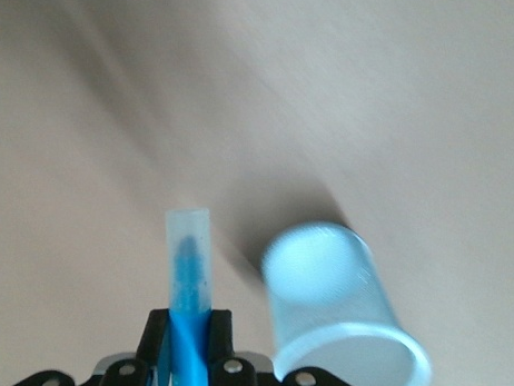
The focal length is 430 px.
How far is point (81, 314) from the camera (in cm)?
35.3
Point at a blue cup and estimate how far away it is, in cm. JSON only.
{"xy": [335, 324], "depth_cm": 23.2}
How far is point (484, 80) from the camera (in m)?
0.255
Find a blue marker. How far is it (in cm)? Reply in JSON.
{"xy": [187, 225], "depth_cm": 15.3}
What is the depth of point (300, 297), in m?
0.261
